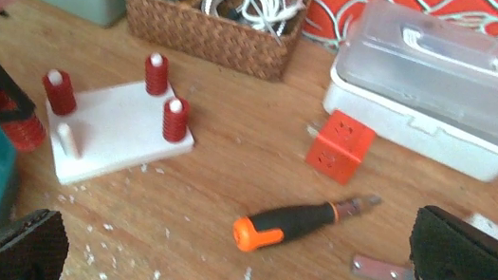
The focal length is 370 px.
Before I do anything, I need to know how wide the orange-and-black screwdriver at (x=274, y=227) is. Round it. Approximately 1 inch.
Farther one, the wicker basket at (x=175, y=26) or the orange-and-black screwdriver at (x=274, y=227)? The wicker basket.
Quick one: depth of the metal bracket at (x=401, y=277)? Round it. Approximately 15 inches.
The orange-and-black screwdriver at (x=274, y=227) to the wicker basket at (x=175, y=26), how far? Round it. Approximately 13 inches.
